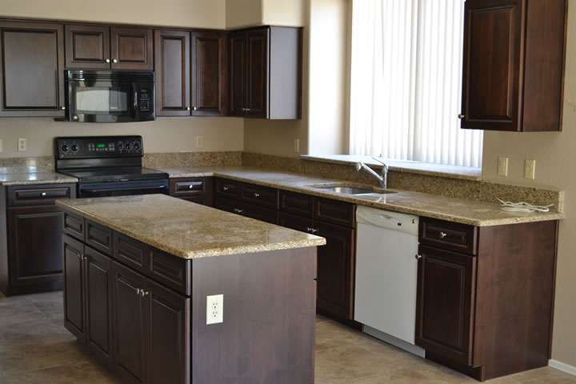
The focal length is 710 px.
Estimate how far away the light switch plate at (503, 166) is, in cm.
421.1
